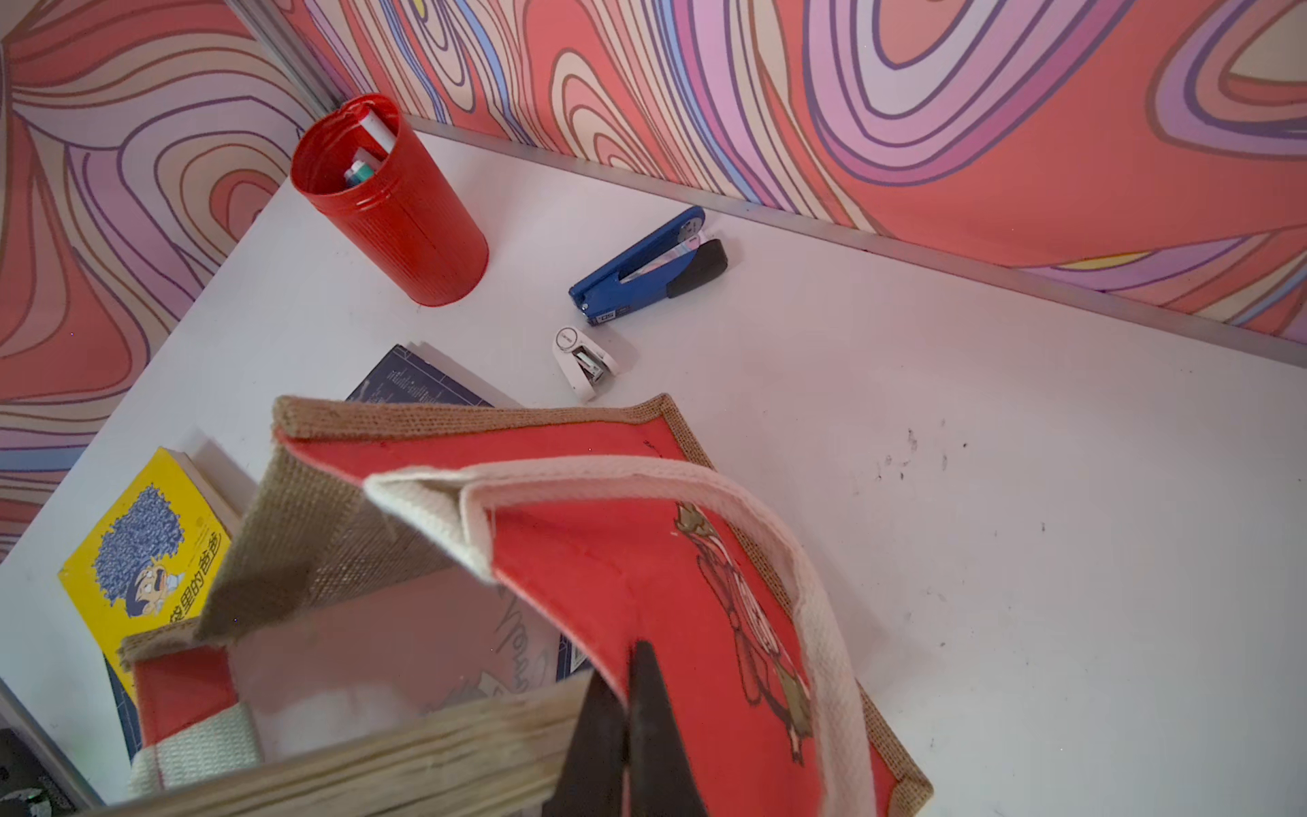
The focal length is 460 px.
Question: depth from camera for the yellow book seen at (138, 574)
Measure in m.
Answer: The yellow book seen at (138, 574) sits 0.424 m from the camera.

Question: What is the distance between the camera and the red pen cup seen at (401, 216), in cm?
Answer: The red pen cup seen at (401, 216) is at a depth of 40.8 cm.

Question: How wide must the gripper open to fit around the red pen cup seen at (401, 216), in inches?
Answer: Edge to edge, the red pen cup seen at (401, 216) spans 3.9 in.

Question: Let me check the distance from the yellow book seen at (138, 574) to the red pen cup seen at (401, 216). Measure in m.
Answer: The distance of the yellow book seen at (138, 574) from the red pen cup seen at (401, 216) is about 0.395 m.

